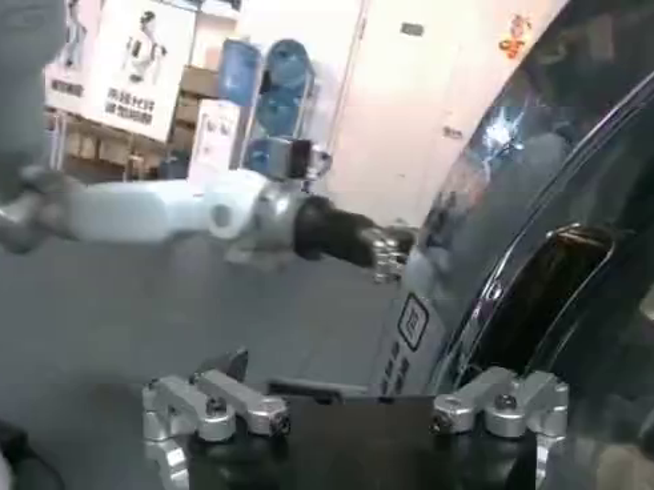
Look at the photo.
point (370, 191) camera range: 3.59 meters
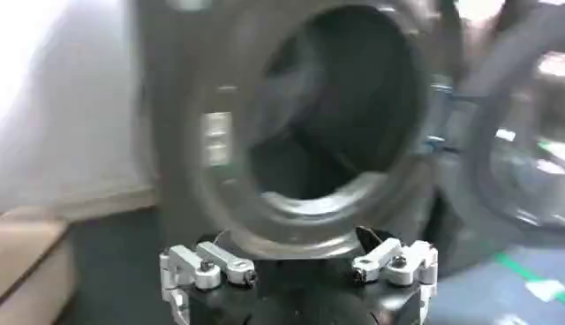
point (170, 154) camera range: 0.43 meters
